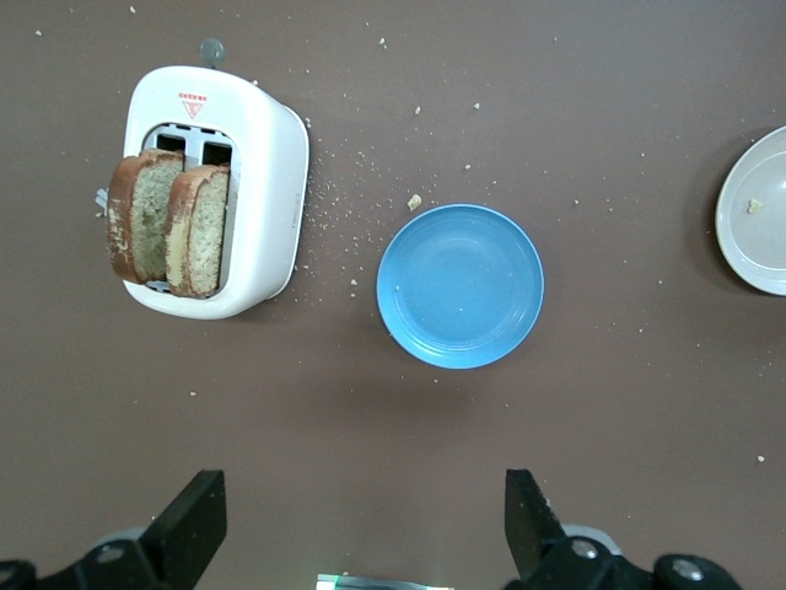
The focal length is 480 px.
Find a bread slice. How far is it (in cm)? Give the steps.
Location: (143, 177)
Edges: (129, 280), (150, 149)
Size in pixels = √((150 − 129)² + (280 − 149)²) = 133 px
Physical size ≈ 10.5 cm
Distance from the camera = focal length × physical size / size in pixels = 480 × 10.5 / 133 = 37.9 cm
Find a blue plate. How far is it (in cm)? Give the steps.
Location: (459, 279)
Edges: (377, 286), (543, 286)
Size in pixels = 543 − 377 = 166 px
Physical size ≈ 19.7 cm
Distance from the camera = focal length × physical size / size in pixels = 480 × 19.7 / 166 = 57.0 cm
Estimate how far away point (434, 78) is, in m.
0.544
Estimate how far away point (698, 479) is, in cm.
62.7
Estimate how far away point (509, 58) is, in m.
0.538
